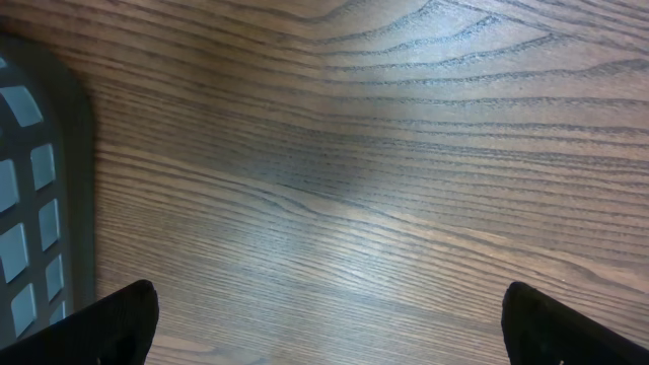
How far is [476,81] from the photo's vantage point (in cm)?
18.1

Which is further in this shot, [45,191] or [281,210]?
[281,210]

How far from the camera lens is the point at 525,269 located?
229 millimetres

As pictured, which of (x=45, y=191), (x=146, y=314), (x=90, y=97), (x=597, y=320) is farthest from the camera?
(x=597, y=320)

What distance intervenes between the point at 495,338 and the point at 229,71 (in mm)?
273

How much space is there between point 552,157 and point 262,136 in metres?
0.17

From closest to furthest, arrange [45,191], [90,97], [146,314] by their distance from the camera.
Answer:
1. [146,314]
2. [45,191]
3. [90,97]

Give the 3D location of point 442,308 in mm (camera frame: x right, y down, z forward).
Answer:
(88, 95, 248)

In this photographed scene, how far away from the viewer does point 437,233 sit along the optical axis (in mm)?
222

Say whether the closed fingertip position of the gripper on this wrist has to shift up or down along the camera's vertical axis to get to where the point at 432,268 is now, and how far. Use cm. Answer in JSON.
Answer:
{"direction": "down", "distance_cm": 2.6}

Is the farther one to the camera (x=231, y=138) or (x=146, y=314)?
(x=231, y=138)

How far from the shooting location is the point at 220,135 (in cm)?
20.4

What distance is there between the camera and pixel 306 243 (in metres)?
0.23

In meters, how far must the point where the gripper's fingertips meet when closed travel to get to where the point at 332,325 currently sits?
0.19

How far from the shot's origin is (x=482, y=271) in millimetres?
232

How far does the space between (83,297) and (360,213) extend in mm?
215

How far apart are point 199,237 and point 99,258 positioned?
86 millimetres

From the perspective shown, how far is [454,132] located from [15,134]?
8.66 inches

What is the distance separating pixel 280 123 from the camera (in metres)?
0.20

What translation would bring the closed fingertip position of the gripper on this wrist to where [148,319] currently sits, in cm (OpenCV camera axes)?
(-4.9, 0.4, -0.4)

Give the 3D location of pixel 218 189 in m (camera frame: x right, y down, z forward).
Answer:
(-0.072, 0.004, 0.220)

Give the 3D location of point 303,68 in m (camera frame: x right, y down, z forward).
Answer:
(-0.013, -0.065, 0.185)

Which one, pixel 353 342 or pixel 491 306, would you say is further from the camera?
pixel 353 342

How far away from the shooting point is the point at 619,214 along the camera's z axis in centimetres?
20.7

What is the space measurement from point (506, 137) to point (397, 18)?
3.67 inches

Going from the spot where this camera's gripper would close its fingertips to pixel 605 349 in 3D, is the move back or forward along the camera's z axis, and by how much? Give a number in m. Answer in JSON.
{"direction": "back", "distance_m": 0.034}

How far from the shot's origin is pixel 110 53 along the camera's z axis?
7.43 inches
